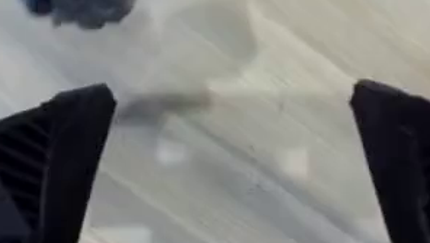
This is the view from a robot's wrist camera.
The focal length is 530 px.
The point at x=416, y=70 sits 363 millimeters from the camera.
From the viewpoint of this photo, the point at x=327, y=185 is 364 millimeters away.
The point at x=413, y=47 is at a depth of 361 millimeters.
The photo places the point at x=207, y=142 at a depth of 352 millimeters.
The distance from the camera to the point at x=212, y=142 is 352 millimeters.
